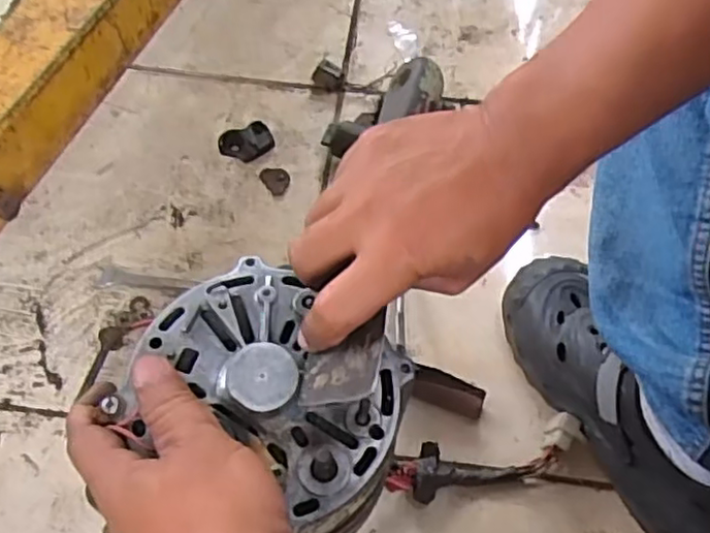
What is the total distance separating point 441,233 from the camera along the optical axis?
0.296 m

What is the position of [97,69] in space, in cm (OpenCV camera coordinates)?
(-22.1, -16.9, 59.2)

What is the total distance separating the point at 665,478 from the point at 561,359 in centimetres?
11.5

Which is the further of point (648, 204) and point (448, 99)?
point (448, 99)

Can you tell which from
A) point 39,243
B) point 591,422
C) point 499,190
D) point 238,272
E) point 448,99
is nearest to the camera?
point 499,190

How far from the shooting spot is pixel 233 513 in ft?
0.846

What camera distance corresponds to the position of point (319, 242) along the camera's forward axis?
0.316 metres

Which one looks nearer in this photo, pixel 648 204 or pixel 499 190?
pixel 499 190

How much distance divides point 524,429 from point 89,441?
0.376 meters

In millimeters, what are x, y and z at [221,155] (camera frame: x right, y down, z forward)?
(-139, -115, 715)

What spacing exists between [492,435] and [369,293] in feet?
1.070

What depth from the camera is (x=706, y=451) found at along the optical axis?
16.97 inches

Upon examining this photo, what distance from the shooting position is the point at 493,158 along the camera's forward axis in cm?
30.4

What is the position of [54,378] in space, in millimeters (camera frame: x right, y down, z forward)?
(-255, 95, 584)

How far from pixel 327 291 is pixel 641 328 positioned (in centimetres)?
26.8

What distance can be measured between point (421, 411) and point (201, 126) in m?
0.381

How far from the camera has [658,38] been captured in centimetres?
27.6

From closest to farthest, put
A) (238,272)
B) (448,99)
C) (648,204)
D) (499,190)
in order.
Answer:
(499,190), (238,272), (648,204), (448,99)

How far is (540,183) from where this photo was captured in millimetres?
303

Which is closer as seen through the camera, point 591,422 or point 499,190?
point 499,190

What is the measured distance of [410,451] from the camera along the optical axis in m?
0.568

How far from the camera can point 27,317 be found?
60.9 cm

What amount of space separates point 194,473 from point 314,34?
645 millimetres
